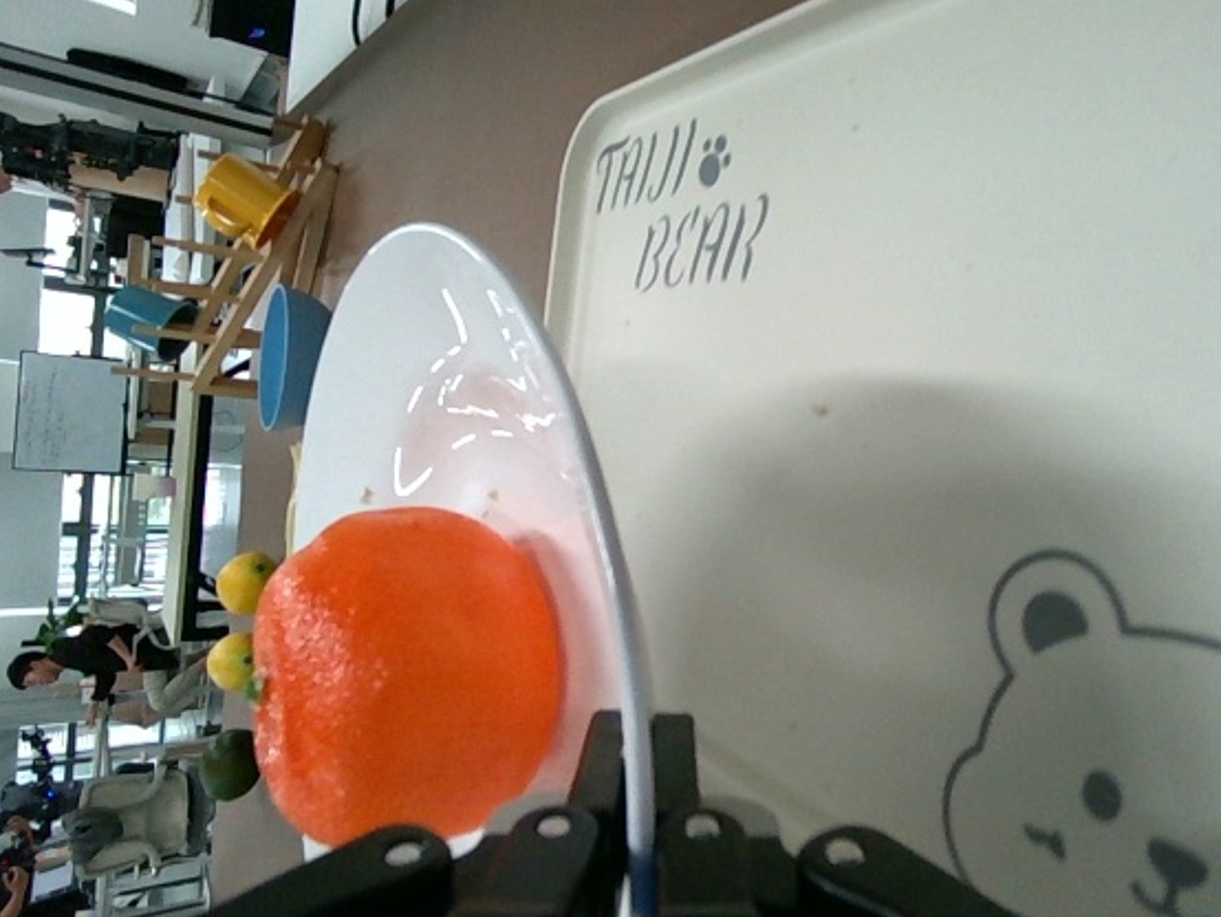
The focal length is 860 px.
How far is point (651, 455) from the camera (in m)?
0.333
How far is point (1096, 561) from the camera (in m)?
0.186
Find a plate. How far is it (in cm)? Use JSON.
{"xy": [444, 406], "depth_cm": 23.6}
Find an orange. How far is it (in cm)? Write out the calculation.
Pixel: (408, 660)
Edge pixels: (263, 678), (563, 672)
Size in the image = sqrt((563 - 263)^2 + (678 - 672)^2) = 300 px
Physical size: about 6.8 cm
Depth = focal length * physical size / size in the image = 860 * 6.8 / 300 = 19.5 cm
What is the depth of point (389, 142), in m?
0.675
